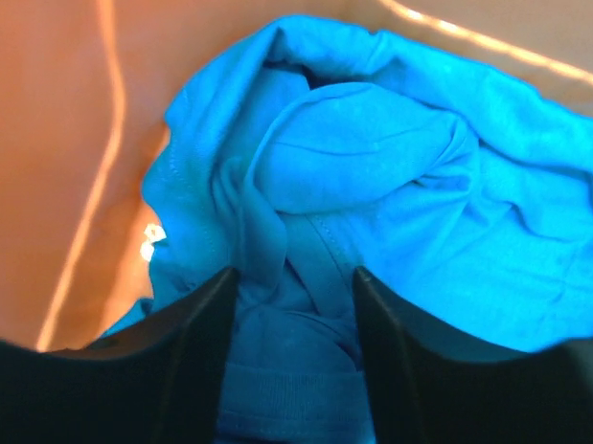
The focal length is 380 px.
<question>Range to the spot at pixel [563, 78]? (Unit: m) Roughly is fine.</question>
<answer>0.15 m</answer>
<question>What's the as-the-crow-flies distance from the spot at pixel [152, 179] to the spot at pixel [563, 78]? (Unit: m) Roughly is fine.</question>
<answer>0.17 m</answer>
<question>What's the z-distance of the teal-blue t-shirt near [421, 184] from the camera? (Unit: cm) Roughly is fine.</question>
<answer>15 cm</answer>
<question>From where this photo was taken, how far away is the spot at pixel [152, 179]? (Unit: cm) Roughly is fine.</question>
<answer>14 cm</answer>
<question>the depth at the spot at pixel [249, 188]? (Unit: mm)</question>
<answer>136 mm</answer>
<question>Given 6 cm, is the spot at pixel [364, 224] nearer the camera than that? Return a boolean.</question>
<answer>False</answer>
